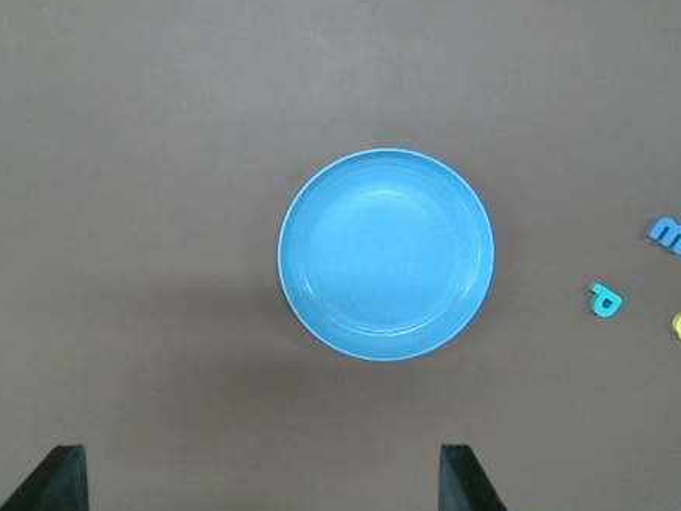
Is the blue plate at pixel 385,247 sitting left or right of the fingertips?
right
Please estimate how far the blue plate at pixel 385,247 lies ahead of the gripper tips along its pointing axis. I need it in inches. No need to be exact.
16 inches
